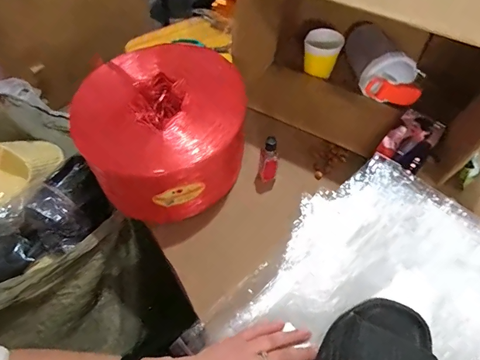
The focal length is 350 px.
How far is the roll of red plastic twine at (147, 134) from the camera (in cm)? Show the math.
Opposite edges: (158, 45), (158, 224)
Actual size ≈ 29.2 cm
Size in the image = 224 - 45 = 179 px
Distance = focal length × actual size / size in the image = 350 × 29.2 / 179 = 57.1 cm
